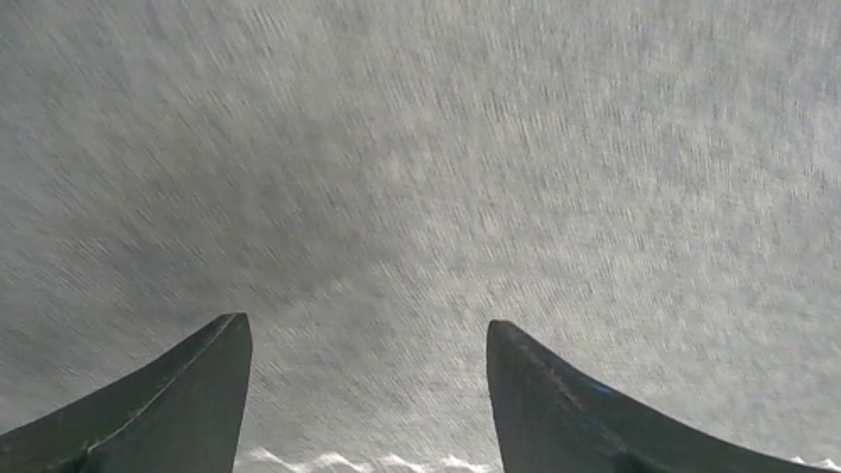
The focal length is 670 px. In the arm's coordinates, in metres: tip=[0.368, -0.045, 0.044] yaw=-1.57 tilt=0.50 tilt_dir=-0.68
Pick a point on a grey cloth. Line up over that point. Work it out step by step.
Grey cloth: pixel (379, 98)
Going straight down, the gripper lands at: (330, 270)
Offset right in the image ≈ 0.012 m
Offset up in the image ≈ 0.044 m
Image right, in the arm's axes = (cos(yaw), sin(yaw)) = (cos(-1.57), sin(-1.57)) = (0.001, -1.000)
Image up, in the arm's axes = (-sin(yaw), cos(yaw)) = (1.000, 0.001)
Move = offset right × image right + offset up × image up = 0.012 × (0.001, -1.000) + 0.044 × (1.000, 0.001) = (0.044, -0.012) m
Goal = tip + move = (0.368, -0.045) + (0.044, -0.012) = (0.412, -0.057) m
Distance to move = √(0.044² + (-0.012)²) = 0.046 m
Lined up already (within 0.02 m)? 0.046 ≥ 0.02, so no
